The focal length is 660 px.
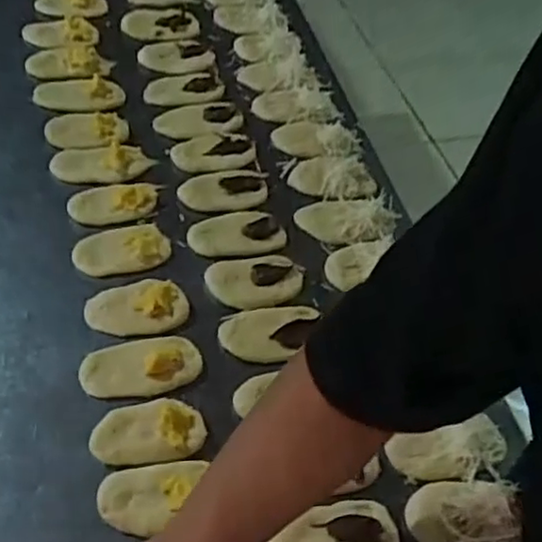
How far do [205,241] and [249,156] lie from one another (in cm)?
13.5

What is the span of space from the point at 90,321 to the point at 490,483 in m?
0.36

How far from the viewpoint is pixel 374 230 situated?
692 mm

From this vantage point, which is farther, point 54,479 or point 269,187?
point 269,187

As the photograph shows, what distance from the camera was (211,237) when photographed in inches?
25.99

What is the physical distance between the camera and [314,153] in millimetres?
757

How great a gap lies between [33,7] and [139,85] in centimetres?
21.1

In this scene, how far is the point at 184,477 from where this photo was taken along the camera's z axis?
1.622 feet

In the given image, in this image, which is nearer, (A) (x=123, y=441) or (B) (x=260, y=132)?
(A) (x=123, y=441)

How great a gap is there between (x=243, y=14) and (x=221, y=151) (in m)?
0.26

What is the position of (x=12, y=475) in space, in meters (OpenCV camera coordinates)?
(-0.203, 0.160, 0.478)

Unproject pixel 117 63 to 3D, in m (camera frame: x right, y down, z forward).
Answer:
(-0.191, -0.251, 0.832)

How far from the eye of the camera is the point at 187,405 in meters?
0.54

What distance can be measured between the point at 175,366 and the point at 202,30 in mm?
511

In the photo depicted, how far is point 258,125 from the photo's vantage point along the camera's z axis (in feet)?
2.59

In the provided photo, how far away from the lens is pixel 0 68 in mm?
779

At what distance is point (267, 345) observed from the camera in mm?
593

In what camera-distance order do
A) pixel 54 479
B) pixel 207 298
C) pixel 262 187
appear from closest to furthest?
pixel 54 479
pixel 207 298
pixel 262 187

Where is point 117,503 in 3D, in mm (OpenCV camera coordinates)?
(-117, 179, 475)

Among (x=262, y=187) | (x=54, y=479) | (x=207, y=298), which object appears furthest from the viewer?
(x=262, y=187)

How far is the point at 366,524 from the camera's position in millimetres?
499

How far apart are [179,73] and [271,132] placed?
0.15 metres
